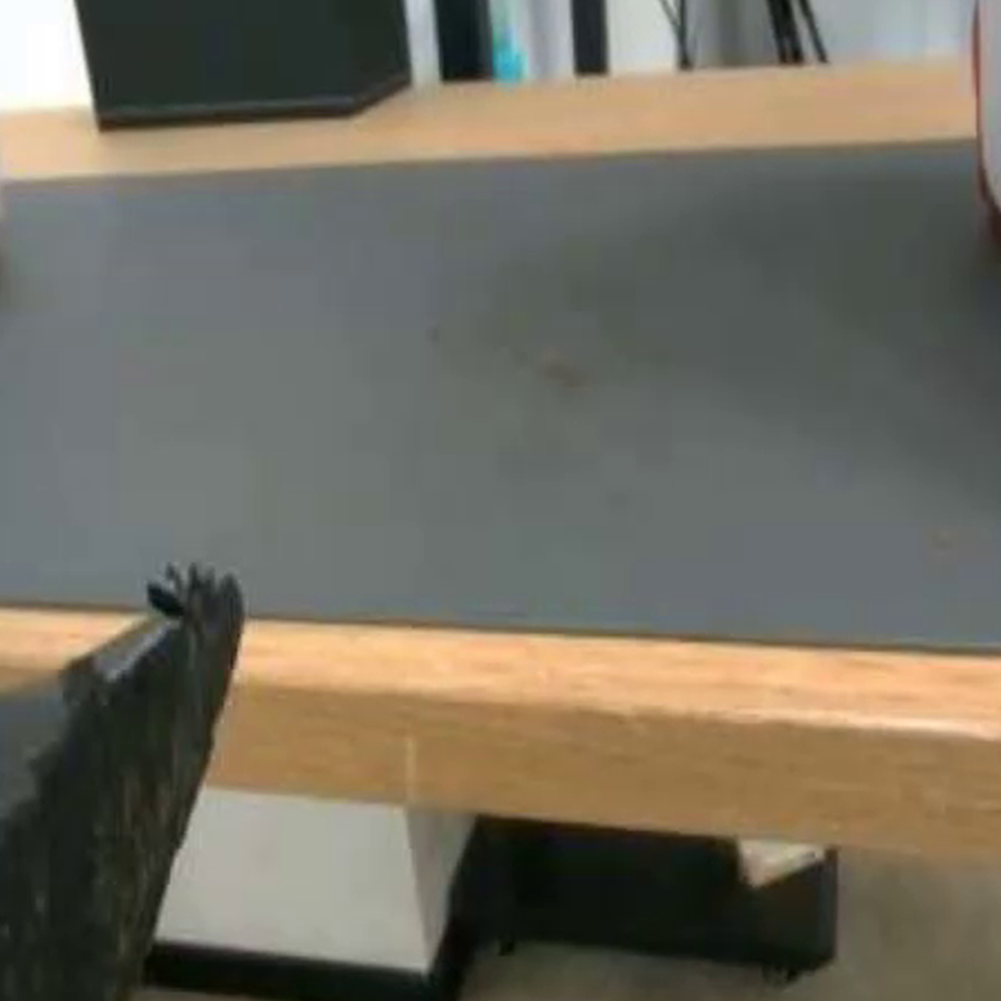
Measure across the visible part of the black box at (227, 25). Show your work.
Physical size ≈ 22.7 cm
Edge pixels: (82, 40), (403, 8)
Size in pixels = √((403 − 82)² + (40 − 8)²) = 323 px
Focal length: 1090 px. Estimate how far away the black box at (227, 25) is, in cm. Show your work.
Depth = focal length × physical size ÷ size in pixels = 1090 × 22.7 ÷ 323 = 76.6 cm
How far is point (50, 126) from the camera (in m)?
0.85
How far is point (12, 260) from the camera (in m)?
0.52
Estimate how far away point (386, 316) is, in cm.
40.4
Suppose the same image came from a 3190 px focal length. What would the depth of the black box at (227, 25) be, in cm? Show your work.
Depth = focal length × physical size ÷ size in pixels = 3190 × 22.7 ÷ 323 = 224.2 cm
